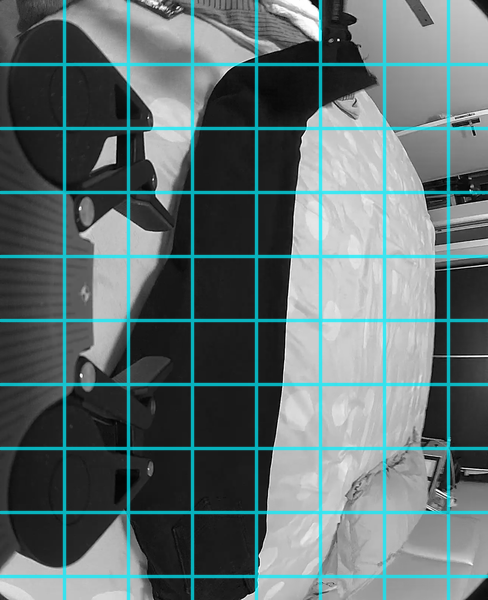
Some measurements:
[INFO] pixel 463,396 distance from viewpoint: 151.1 cm
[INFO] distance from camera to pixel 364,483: 57.6 cm
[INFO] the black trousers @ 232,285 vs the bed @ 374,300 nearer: the black trousers
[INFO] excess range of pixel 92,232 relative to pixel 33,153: 20.0 cm
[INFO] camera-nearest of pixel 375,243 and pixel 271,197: pixel 271,197
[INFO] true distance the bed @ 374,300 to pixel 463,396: 181.0 cm
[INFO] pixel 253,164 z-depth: 35.4 cm
